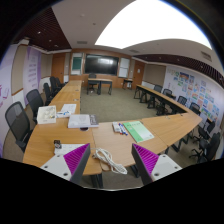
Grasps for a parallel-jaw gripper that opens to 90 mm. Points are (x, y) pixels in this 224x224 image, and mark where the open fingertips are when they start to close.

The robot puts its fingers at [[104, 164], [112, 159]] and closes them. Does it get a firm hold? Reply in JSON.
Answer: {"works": true}

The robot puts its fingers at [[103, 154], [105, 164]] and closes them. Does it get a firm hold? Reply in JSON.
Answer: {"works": false, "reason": "finger_hits_object"}

